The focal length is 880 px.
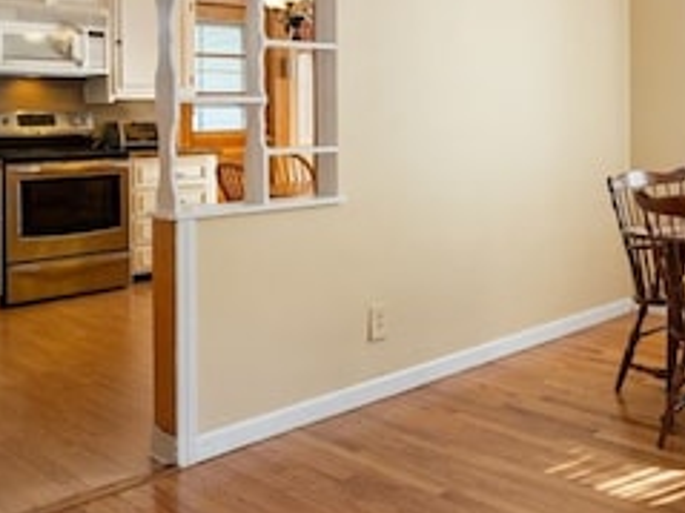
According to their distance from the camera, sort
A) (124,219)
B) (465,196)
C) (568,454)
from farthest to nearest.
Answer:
1. (124,219)
2. (465,196)
3. (568,454)

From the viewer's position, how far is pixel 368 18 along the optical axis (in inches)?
150

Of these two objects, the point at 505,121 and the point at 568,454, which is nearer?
the point at 568,454

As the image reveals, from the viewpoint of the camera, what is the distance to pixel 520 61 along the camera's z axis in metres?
4.52

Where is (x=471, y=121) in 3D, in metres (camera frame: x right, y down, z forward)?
(0.65, -0.67, 4.30)

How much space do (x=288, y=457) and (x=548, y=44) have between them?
2.59 m

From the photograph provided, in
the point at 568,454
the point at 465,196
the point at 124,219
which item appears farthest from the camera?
the point at 124,219

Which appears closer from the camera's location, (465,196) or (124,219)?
(465,196)

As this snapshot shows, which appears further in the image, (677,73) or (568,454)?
(677,73)

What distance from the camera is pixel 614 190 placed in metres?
3.71

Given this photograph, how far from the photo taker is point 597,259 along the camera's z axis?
5.13 metres

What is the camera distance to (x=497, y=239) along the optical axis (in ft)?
14.8

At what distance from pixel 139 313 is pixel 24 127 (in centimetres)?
178

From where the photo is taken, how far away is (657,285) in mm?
3538

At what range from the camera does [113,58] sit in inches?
268

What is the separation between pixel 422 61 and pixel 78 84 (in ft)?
12.5

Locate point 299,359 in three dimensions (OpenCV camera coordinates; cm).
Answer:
(-15, 40, 377)

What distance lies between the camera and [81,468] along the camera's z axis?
3494 mm

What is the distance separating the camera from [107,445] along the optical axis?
3699 millimetres

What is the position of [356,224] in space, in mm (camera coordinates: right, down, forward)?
(79, -149, 3900)

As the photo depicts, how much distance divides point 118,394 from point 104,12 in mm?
3483

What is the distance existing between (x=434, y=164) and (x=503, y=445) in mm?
1386

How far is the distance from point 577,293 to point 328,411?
73.5 inches
